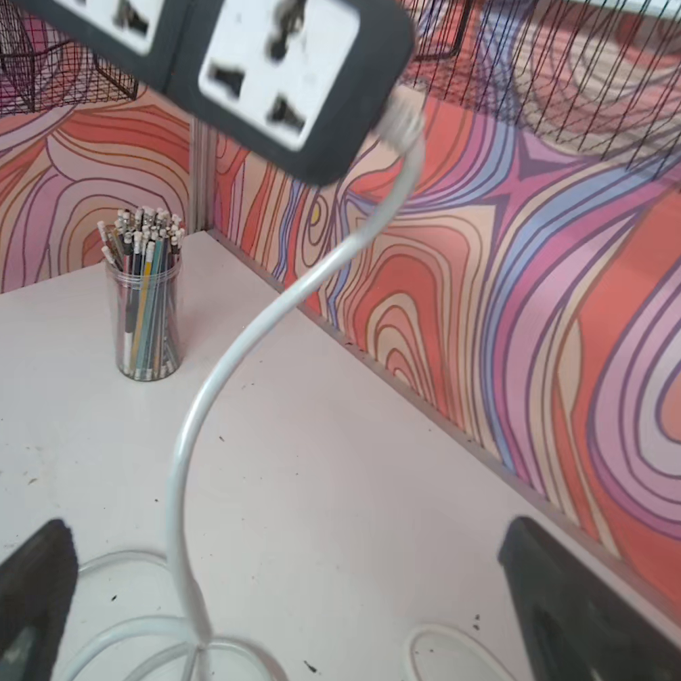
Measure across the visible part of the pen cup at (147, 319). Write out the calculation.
True span ~ 7.5 cm
Opposite edges: (111, 320), (178, 319)
Span in pixels = sqrt((178 - 111)**2 + (320 - 319)**2) = 67 px
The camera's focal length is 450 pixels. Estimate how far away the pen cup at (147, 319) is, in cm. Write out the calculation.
Distance = focal length * true span / span in pixels = 450 * 7.5 / 67 = 50.4 cm
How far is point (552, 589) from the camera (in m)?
0.079
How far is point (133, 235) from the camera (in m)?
0.472
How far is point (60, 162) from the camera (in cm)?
68.0
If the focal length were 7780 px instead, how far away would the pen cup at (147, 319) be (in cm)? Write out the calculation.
Distance = focal length * true span / span in pixels = 7780 * 7.5 / 67 = 870.9 cm
